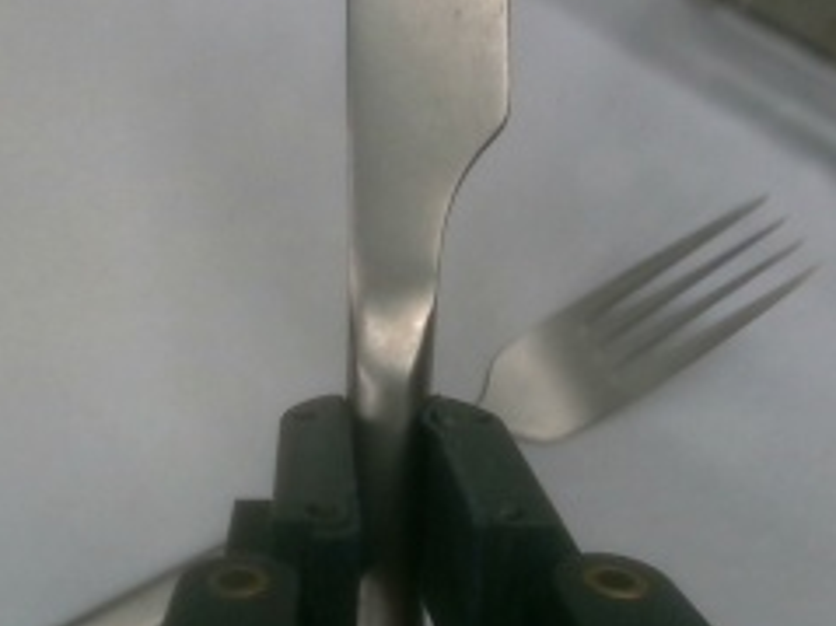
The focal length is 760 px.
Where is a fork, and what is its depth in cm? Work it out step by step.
Location: (599, 354)
Endpoints: (614, 281), (670, 374)
Size in pixels = √((670 − 614)² + (374 − 281)²) = 109 px
Actual size ≈ 2.3 cm
Distance = focal length × actual size ÷ size in pixels = 760 × 2.3 ÷ 109 = 16.0 cm
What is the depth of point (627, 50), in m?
0.174
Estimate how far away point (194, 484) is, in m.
0.160
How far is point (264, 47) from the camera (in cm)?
17.9
